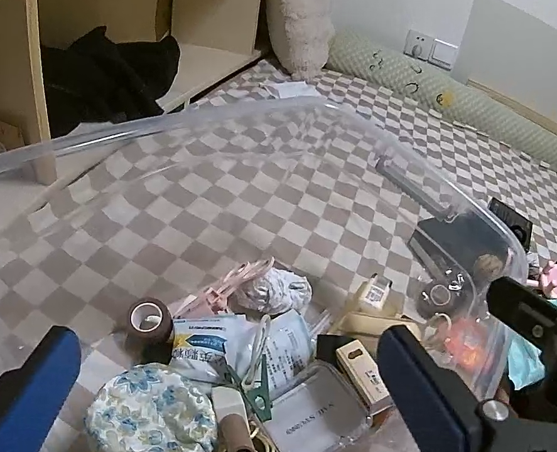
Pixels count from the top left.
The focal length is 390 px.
**In this picture, how far from the camera is the surface at (535, 244) in cm? Roughly is fine. Reply in plain English.**
The surface at (535, 244) lies at roughly 65 centimeters from the camera.

**What's the camera's distance to the surface at (96, 279) in cm? Roughly is fine. Reply in plain English.**
The picture puts the surface at (96, 279) at a depth of 37 centimeters.

**Depth of the surface at (292, 397) from the viewer in cm? Roughly is fine. Reply in plain English.**
Looking through the camera, the surface at (292, 397) is about 28 centimeters away.

**What's the distance from my viewpoint to the surface at (409, 281) in cm? Roughly is fine. Reply in plain English.**
From the lens, the surface at (409, 281) is about 52 centimeters away.

**The surface at (98, 451) closer than the surface at (449, 19)? (yes/no)**
yes

